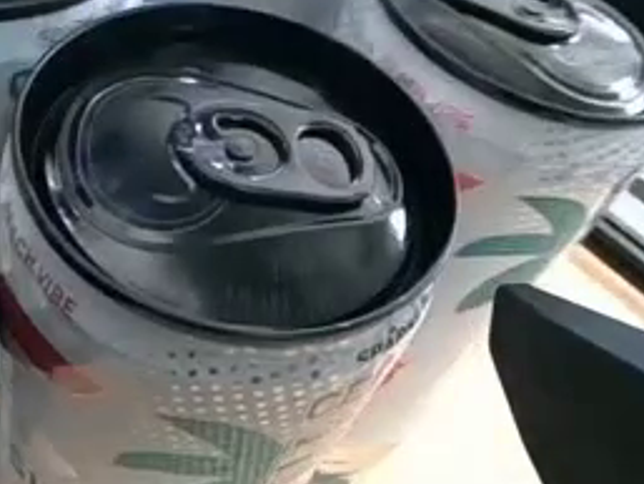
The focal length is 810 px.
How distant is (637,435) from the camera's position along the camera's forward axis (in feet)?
0.283

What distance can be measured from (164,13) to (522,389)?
65 millimetres

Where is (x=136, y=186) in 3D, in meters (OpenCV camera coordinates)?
(-0.021, -0.006, 0.091)

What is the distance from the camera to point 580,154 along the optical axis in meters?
0.126

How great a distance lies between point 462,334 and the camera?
16.3cm

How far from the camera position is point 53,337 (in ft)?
0.298

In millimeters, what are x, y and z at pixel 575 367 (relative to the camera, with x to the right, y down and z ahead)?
(27, 13, 95)

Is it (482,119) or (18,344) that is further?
(482,119)

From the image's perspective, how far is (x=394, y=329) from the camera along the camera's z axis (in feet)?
0.311

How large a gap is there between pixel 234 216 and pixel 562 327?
39 mm

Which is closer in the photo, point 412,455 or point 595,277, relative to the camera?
point 412,455

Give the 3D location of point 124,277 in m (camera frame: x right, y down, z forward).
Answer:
(-0.021, 0.004, 0.083)

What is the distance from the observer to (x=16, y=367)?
0.335 feet

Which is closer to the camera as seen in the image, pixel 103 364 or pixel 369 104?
pixel 103 364

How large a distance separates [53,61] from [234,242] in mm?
31

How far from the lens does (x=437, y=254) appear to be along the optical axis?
0.099 meters

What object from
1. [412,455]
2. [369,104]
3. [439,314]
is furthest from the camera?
[412,455]

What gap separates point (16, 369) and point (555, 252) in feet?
0.299

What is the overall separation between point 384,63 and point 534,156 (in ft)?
0.084

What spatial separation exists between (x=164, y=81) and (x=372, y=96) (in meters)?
0.029

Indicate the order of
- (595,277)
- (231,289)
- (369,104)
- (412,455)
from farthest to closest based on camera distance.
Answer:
(595,277) > (412,455) > (369,104) > (231,289)

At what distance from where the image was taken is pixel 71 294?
0.280 ft

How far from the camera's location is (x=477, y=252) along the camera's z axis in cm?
13.9
